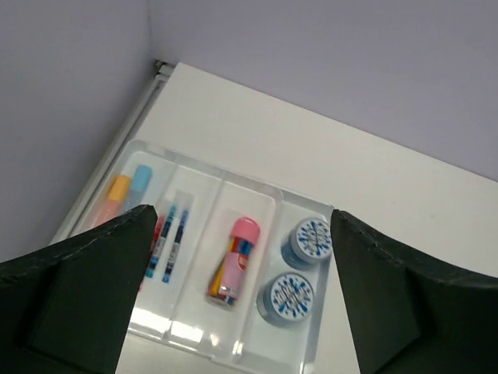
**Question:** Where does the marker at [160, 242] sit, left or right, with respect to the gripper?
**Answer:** Pretty sure it's left.

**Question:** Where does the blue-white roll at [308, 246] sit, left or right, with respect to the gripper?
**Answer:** Pretty sure it's right.

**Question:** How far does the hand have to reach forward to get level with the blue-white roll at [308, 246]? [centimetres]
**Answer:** Looks like 13.8 cm.

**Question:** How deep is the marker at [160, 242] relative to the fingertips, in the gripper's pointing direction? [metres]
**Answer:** 0.148 m more.

